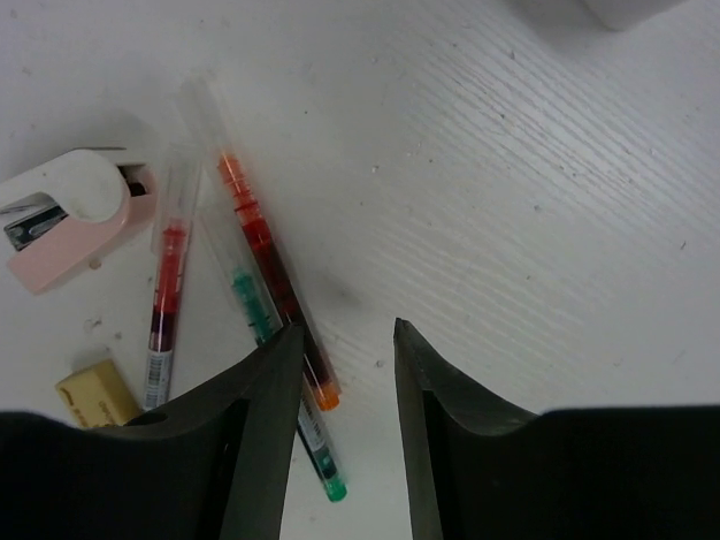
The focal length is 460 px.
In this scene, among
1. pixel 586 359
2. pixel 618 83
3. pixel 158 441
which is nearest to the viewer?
pixel 158 441

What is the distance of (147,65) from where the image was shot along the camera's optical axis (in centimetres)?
17.3

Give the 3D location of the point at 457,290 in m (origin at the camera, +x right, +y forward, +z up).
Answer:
(0.040, 0.187, -0.009)

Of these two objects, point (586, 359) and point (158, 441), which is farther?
point (586, 359)

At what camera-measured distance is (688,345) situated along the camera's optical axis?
18.6cm

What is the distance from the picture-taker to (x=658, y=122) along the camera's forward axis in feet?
0.546

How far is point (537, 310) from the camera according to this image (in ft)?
0.611

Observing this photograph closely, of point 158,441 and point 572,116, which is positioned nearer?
point 158,441

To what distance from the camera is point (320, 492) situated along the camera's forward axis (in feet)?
0.704

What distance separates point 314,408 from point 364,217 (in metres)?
0.088

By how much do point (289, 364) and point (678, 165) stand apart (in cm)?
16.1

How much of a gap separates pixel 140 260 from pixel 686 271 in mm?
224

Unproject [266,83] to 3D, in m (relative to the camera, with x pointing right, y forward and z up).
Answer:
(-0.035, 0.172, 0.070)

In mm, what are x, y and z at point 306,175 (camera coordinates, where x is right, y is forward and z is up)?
(-21, 179, 37)

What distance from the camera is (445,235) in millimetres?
182

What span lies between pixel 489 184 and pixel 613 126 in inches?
1.96

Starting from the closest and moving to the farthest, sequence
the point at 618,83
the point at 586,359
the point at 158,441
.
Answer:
the point at 158,441
the point at 618,83
the point at 586,359

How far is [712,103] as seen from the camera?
0.164m

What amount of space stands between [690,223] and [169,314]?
0.697ft

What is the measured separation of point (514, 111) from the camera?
0.554 feet

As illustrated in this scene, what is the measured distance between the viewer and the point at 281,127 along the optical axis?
6.92 inches

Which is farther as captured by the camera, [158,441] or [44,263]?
[44,263]

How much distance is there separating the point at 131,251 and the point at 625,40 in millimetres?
208
